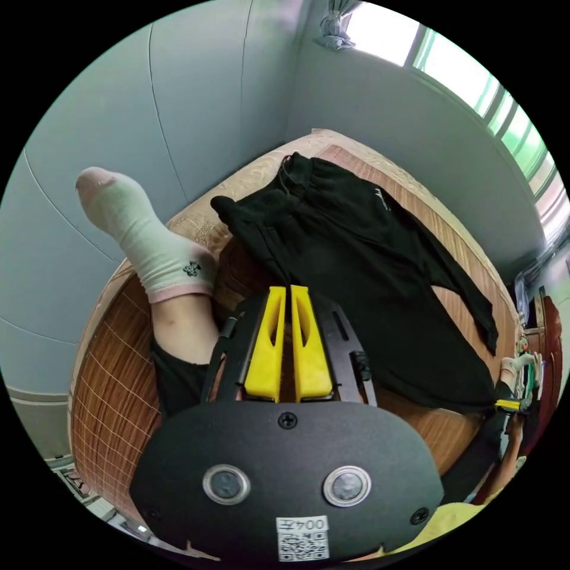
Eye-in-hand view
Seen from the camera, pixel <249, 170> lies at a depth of 12.3 in.
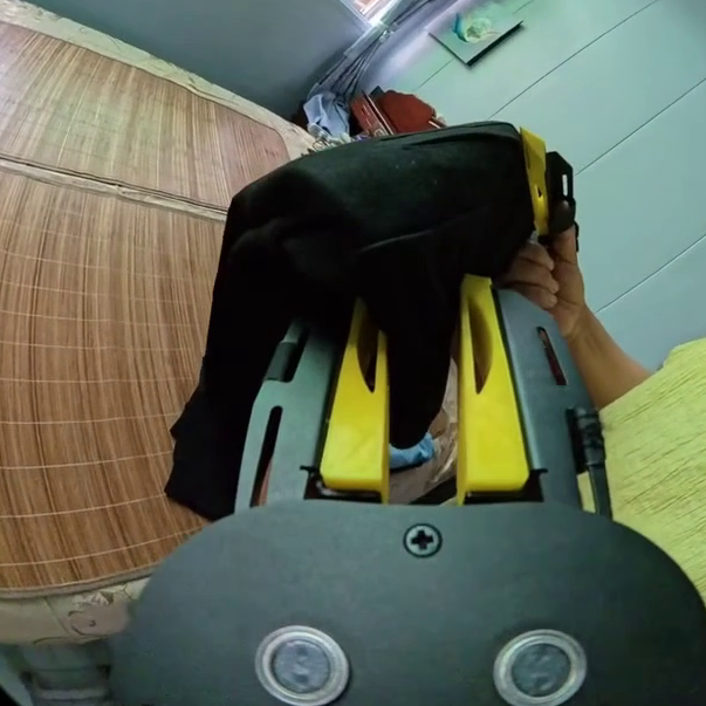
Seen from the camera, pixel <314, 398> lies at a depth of 3.3 in.
